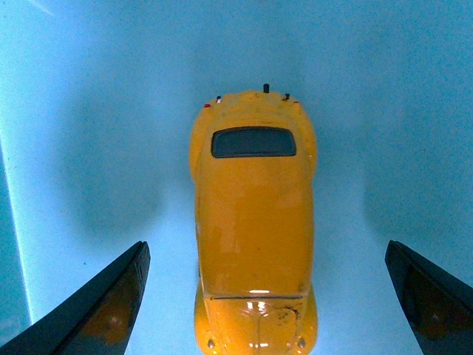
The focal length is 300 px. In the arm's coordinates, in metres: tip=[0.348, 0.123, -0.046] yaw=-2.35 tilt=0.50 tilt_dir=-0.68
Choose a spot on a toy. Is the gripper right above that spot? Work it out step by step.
Toy: at (253, 221)
Where the gripper would land: (262, 243)
Gap right in the image ≈ -0.003 m
Gap up in the image ≈ 0.011 m
Image right, in the arm's axes = (cos(yaw), sin(yaw)) = (cos(-2.35), sin(-2.35)) = (-0.703, -0.711)
Image up, in the arm's axes = (-sin(yaw), cos(yaw)) = (0.711, -0.703)
Move = gap right · image right + gap up · image up = -0.003 · (-0.703, -0.711) + 0.011 · (0.711, -0.703) = (0.010, -0.006) m
Target = tip + move = (0.348, 0.123) + (0.010, -0.006) = (0.358, 0.117) m
Length of the move = √(0.010² + (-0.006)²) = 0.012 m
Lined up (within 0.02 m)? 0.012 < 0.02, so yes
